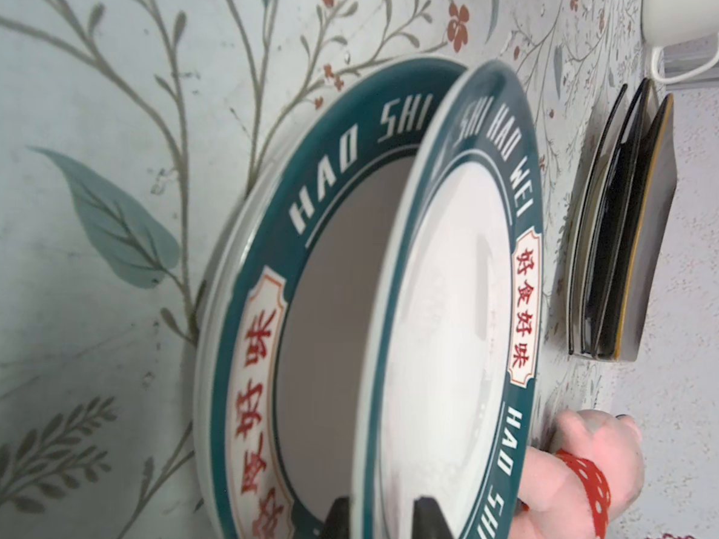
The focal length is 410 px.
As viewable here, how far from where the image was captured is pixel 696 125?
0.645 meters

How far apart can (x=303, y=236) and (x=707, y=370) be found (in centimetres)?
70.1

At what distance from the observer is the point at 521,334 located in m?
0.208

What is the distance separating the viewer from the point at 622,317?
29.2cm

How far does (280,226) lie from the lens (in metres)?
0.092

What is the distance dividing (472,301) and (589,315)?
7.21 inches

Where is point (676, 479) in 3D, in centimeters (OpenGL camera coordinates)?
(45.5, -28.3, -53.9)

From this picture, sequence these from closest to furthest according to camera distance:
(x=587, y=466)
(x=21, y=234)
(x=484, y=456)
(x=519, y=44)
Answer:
(x=21, y=234) < (x=484, y=456) < (x=519, y=44) < (x=587, y=466)

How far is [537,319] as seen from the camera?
0.212m

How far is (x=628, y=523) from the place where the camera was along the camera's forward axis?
55.8 cm

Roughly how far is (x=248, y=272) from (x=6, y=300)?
0.045 metres

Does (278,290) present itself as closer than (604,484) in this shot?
Yes

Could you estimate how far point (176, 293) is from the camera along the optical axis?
10.7cm

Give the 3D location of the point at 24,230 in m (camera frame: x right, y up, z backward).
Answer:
(-0.064, 0.007, -0.084)

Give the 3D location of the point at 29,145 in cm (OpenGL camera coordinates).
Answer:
(-6.2, 2.2, -8.3)

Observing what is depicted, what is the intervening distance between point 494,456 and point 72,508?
16.7cm

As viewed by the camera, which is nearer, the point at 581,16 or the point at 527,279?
the point at 527,279

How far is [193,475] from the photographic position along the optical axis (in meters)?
0.116

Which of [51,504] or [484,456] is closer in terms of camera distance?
[51,504]

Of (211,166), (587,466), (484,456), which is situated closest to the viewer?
(211,166)

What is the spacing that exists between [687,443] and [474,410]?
57.1 cm

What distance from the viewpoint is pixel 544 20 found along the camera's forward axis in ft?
0.819
